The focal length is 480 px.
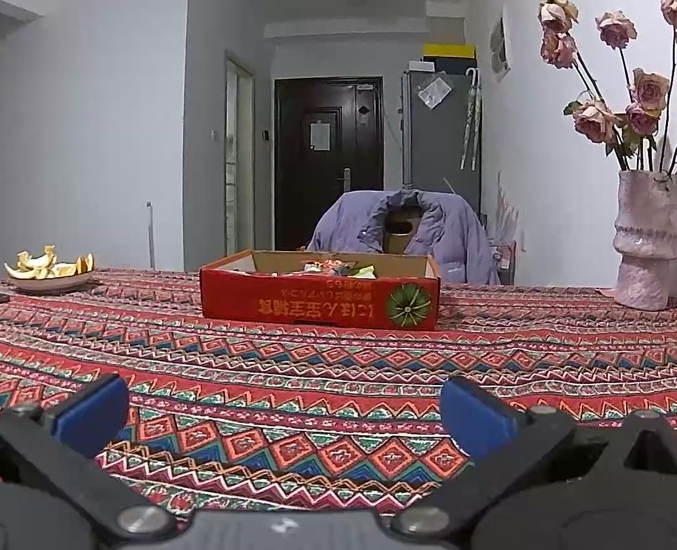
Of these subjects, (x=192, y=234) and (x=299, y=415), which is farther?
(x=192, y=234)

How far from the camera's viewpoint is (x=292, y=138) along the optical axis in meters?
5.046

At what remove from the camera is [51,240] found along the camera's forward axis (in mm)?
3189

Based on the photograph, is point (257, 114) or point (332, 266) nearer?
point (332, 266)

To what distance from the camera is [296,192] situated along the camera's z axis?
513.8cm

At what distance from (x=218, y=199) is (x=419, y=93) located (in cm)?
174.3

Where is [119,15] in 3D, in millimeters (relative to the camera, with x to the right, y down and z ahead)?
(-1536, -1887, 2825)

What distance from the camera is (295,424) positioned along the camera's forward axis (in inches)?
14.20

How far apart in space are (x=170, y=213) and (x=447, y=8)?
2824 mm

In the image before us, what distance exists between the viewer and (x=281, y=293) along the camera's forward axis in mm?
634

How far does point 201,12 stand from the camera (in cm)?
301.1

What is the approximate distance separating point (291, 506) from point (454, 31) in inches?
163.88

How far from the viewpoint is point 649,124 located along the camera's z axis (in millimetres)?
616

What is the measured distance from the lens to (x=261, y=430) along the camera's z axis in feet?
1.148

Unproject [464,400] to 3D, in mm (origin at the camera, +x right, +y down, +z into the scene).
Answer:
(32, 32, 116)

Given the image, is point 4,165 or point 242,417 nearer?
point 242,417

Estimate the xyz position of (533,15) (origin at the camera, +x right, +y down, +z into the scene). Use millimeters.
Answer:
(839, -1062, 1669)

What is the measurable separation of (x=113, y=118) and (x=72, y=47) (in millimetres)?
740

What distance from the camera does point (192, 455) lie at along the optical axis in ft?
1.000

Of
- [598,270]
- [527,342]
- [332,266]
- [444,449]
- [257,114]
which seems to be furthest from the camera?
[257,114]

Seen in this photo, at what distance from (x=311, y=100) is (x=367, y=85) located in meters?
0.629

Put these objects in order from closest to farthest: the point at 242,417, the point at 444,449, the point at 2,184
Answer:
the point at 444,449 < the point at 242,417 < the point at 2,184

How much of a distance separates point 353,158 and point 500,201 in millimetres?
2671
